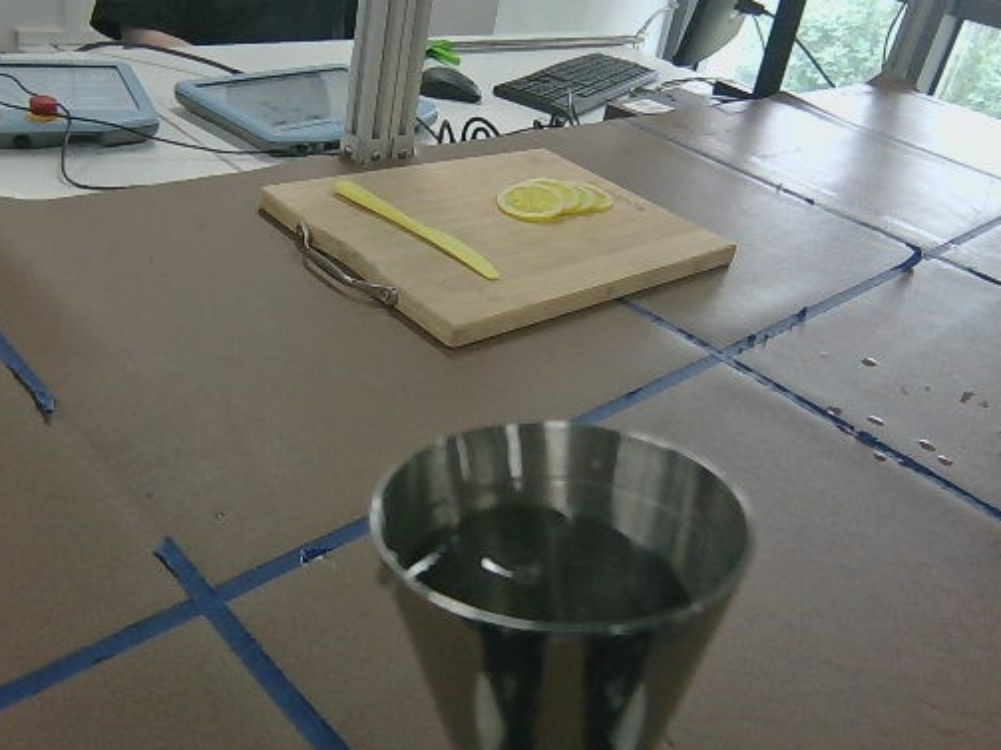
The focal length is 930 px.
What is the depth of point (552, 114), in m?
1.467
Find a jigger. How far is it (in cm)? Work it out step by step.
Position in the image: (586, 649)
Edge pixels: (399, 609), (723, 609)
Size in the image = 723 − 399 = 324 px
Physical size ≈ 6.5 cm
Distance = focal length × physical size ÷ size in the image = 930 × 6.5 ÷ 324 = 18.7 cm
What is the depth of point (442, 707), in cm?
19.9
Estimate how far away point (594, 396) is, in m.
0.578
